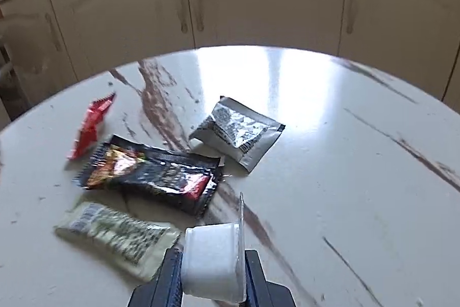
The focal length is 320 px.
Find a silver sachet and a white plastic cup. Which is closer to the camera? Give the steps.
Silver sachet: at (236, 131), depth ≈ 21.9 cm
White plastic cup: at (211, 268), depth ≈ 10.0 cm
Depths: 10.0 < 21.9
Answer: white plastic cup
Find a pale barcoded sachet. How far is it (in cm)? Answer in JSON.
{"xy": [119, 233], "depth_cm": 17.7}
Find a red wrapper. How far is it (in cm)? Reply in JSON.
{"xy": [90, 125], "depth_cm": 23.5}
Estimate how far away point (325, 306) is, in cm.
14.1
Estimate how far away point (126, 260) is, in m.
0.167
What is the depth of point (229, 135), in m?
0.212
